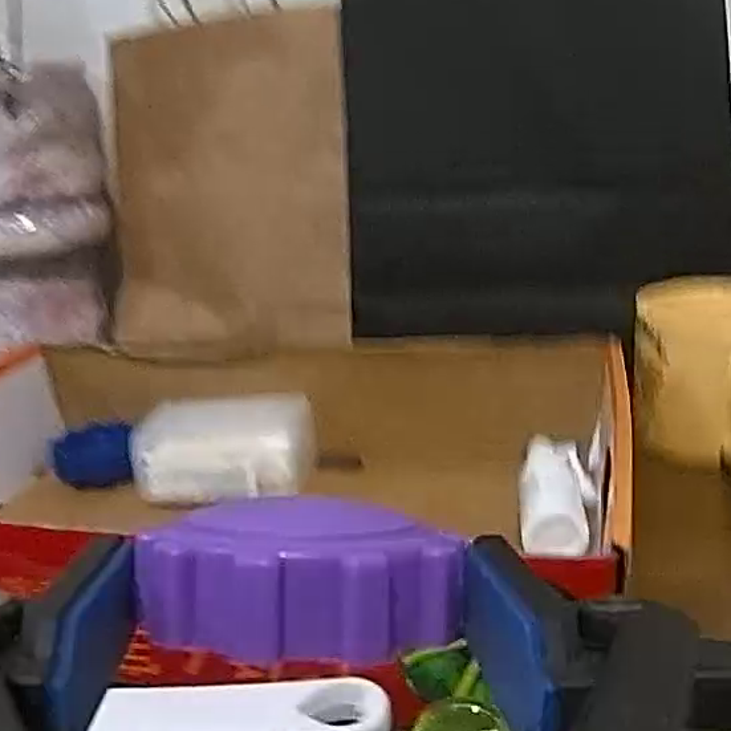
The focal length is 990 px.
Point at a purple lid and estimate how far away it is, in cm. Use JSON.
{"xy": [250, 580], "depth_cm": 11.9}
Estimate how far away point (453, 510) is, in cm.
46.7
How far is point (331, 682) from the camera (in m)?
0.300
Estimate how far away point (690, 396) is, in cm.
48.3
